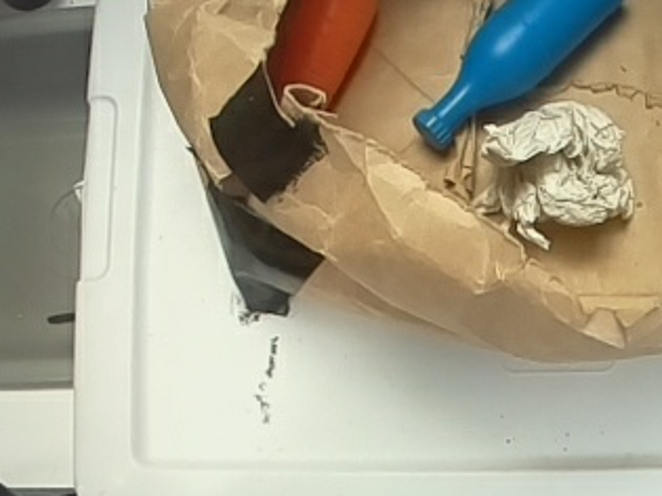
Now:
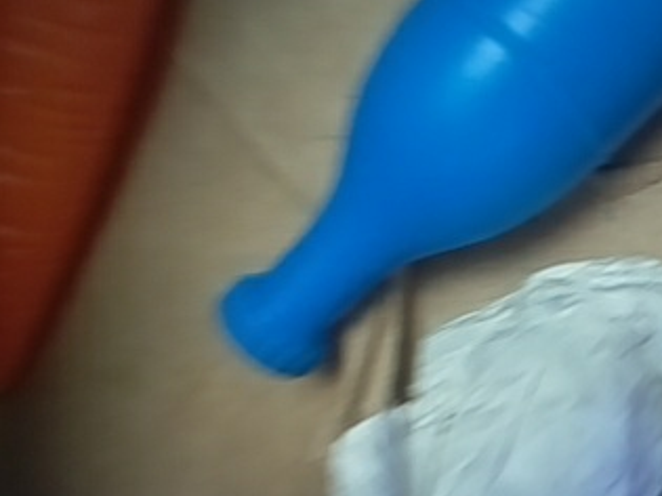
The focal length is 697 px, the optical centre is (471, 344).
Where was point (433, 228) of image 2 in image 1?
[496, 88]
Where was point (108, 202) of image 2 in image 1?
[338, 100]
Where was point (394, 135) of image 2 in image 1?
[484, 55]
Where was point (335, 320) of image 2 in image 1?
[457, 125]
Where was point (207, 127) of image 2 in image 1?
[386, 70]
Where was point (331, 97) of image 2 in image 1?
[440, 59]
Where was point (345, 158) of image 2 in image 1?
[464, 65]
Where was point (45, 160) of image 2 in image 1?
[329, 72]
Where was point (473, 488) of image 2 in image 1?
[528, 136]
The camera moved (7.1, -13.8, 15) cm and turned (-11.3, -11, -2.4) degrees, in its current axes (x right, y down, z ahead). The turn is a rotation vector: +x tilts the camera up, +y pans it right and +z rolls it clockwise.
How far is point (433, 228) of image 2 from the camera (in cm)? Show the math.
Same point in image 1: (496, 88)
Lens distortion: small
With the camera's turn undone = (496, 88) rotated by (11.3, 11, 2.4) degrees = (658, -89)
Disparity in y = -89 - 228 = -317 px
Pixels from centre = -89 - 344 = -433 px
Depth = (focal length * move down - pixels from centre * move ahead) / disparity = (697 * (-13.8) - (-433) * 15) / (-317) = (-9618.6 - (-6495)) / (-317) = -3123.6 / (-317) = 9.9 cm
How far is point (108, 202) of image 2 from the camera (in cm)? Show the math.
Same point in image 1: (338, 100)
Lens distortion: too large to triangulate
Depth by eye: about 12.7 cm
